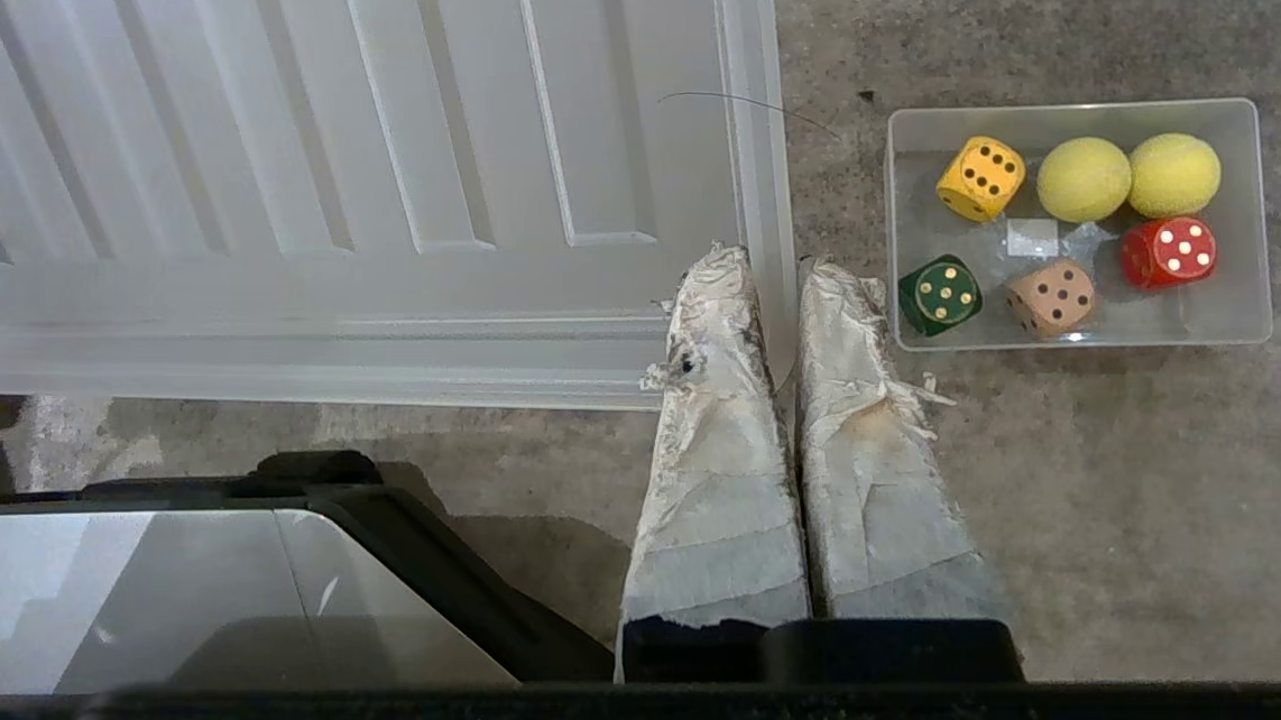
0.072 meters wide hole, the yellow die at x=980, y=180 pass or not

yep

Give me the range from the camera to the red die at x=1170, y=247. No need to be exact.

0.55 meters

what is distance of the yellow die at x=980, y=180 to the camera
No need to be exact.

0.56 meters

